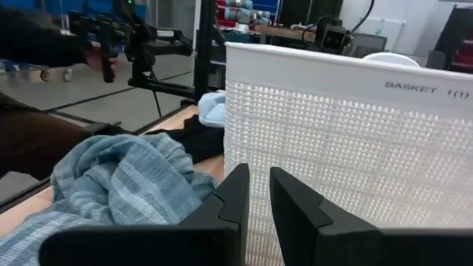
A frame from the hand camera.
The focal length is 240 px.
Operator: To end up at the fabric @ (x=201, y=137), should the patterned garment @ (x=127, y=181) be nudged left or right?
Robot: right
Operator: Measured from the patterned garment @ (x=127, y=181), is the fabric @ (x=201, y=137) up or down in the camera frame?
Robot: up
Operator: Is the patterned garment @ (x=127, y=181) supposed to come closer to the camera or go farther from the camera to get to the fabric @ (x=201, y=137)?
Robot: farther
